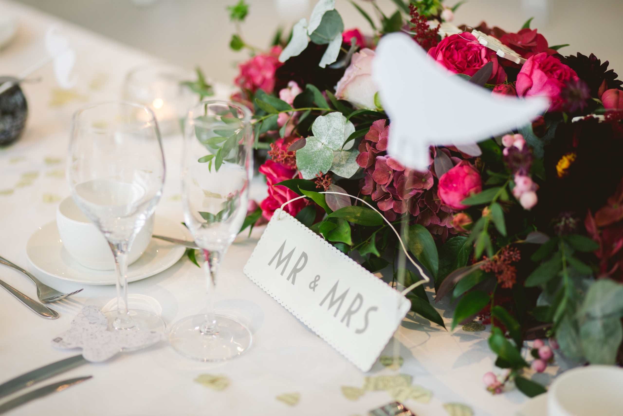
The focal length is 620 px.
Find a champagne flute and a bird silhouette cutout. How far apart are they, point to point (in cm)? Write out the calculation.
Champagne flute: at (214, 217), depth ~ 47.2 cm
Bird silhouette cutout: at (438, 103), depth ~ 38.7 cm
Offset across the image ~ 17.0 cm
Depth offset = 47.2 - 38.7 = 8.5 cm
Straight-line distance = sqrt(offset across the image**2 + depth offset**2) = sqrt(17.0**2 + 8.5**2) = 19.0 cm
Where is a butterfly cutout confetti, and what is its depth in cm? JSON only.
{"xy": [100, 336], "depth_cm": 49.0}
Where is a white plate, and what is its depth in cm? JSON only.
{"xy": [73, 271], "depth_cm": 55.7}
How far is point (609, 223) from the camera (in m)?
0.451
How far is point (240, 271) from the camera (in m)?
0.604
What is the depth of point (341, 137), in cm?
56.3
